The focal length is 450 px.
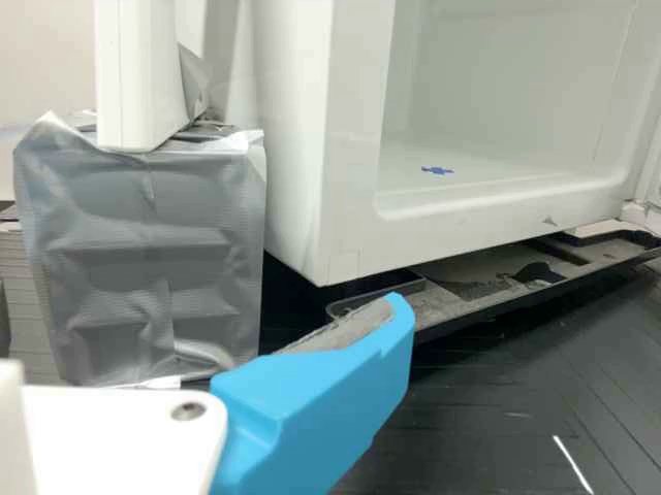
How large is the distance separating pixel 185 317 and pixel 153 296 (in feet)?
0.057

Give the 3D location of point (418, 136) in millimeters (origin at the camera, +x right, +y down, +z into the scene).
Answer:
(101, -134, 542)

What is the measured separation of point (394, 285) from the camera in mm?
270

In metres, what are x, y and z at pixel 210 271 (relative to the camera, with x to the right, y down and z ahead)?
(-0.057, 0.011, 0.205)

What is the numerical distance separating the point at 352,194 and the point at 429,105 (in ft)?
1.153

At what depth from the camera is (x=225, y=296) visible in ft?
0.695

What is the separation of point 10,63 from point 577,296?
84.6 centimetres

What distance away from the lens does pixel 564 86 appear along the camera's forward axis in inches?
15.77

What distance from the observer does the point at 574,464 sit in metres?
0.184

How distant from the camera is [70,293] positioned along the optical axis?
193 mm

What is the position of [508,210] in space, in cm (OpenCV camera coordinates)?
(11.5, -2.4, 30.0)

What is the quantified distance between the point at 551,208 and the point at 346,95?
0.661 feet

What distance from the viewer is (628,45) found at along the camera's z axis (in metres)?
0.356

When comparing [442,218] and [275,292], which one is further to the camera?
[275,292]

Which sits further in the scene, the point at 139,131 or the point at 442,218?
the point at 442,218

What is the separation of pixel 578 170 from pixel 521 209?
130 mm

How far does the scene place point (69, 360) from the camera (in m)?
0.203

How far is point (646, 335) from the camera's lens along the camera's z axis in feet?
0.906

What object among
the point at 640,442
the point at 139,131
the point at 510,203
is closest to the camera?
the point at 139,131

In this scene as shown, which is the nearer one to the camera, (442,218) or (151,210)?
(151,210)

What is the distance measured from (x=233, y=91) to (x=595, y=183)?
0.925 ft

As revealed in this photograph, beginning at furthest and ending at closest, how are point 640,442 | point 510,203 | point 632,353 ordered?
1. point 510,203
2. point 632,353
3. point 640,442

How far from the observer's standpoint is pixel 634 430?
0.202 m
